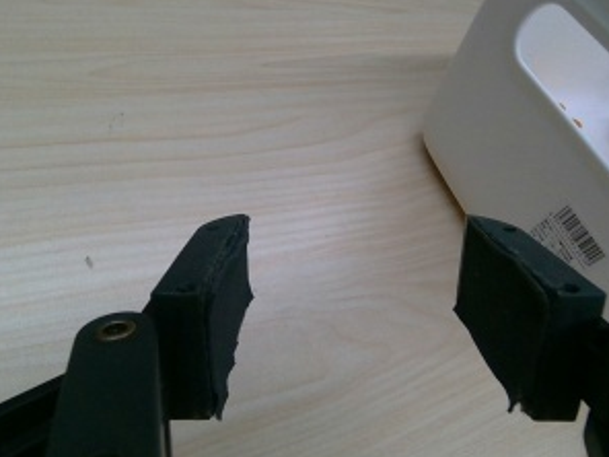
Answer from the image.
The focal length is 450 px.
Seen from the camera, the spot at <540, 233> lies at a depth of 19.1 cm.
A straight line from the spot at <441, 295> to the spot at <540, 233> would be 5.4 cm long.
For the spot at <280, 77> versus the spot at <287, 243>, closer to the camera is the spot at <287, 243>.
